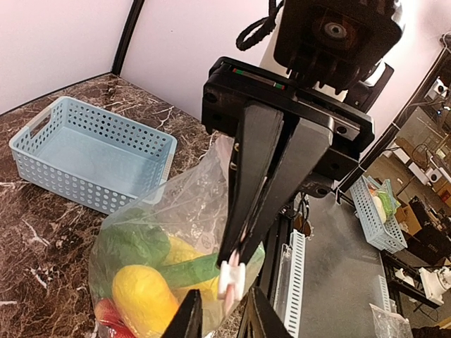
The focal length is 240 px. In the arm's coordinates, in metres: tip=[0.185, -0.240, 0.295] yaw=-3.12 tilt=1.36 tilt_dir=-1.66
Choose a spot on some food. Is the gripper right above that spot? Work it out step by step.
Food: at (143, 313)
Spot straight below the gripper: (225, 298)
Offset right in the picture ~ -0.020 m
Offset up in the picture ~ 0.017 m, after correcting for the viewing angle (in raw pixels, the point is below the landing spot)
Picture right, in the arm's axes = (cos(yaw), sin(yaw)) = (cos(-3.12), sin(-3.12)) = (-1.000, -0.022)
Picture up, in the arm's axes = (-sin(yaw), cos(yaw)) = (0.022, -1.000)
Move = offset right * picture right + offset up * picture up = -0.020 * (-1.000, -0.022) + 0.017 * (0.022, -1.000) = (0.020, -0.017) m
Goal = tip + move = (0.185, -0.240) + (0.020, -0.017) = (0.205, -0.257) m
Length of the move = sqrt(0.020**2 + (-0.017)**2) = 0.026 m
Lined up (within 0.02 m)? 0.026 >= 0.02, so no
